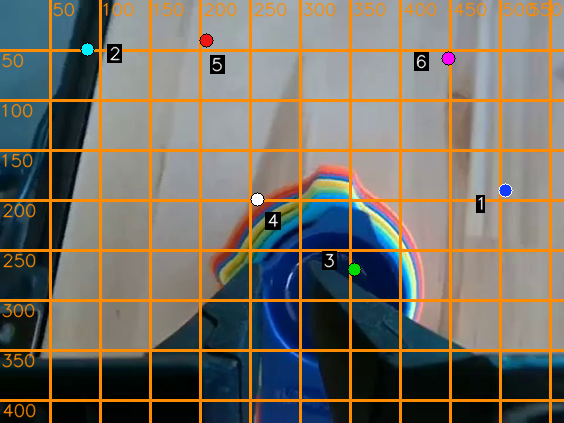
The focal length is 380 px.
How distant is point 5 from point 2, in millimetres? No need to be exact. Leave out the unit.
75

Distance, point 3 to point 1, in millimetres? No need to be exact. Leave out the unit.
128

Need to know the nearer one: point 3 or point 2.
point 3

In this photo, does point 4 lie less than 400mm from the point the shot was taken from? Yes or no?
yes

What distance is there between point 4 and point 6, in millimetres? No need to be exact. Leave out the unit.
144

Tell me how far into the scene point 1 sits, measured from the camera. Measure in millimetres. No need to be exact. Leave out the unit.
227

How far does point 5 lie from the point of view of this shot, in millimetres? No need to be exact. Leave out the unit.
234

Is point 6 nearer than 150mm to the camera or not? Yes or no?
no

